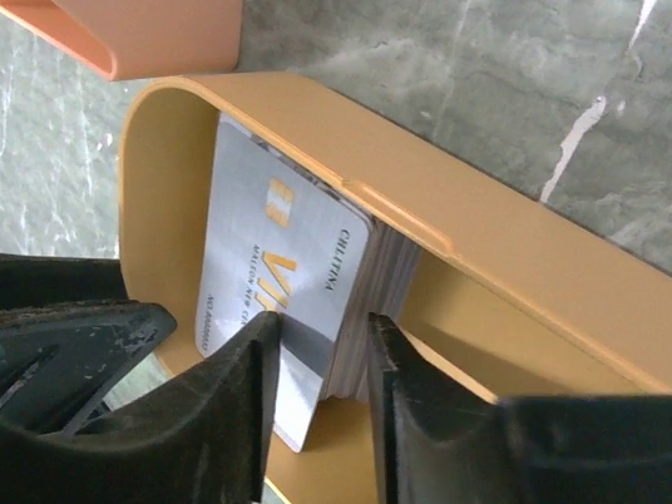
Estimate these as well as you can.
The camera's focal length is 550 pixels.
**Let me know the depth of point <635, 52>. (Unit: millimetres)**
102

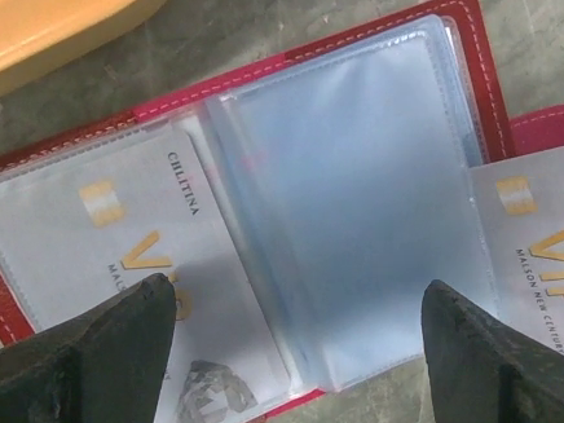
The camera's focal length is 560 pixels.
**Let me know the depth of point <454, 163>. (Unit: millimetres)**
158

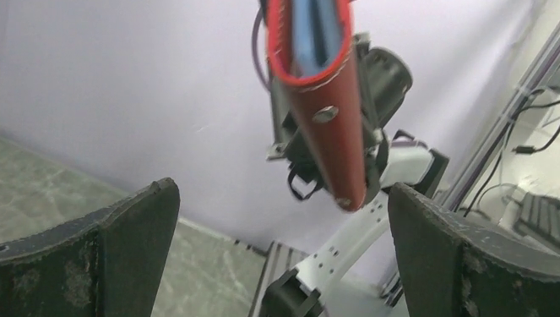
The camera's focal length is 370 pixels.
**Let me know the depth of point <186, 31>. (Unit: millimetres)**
736

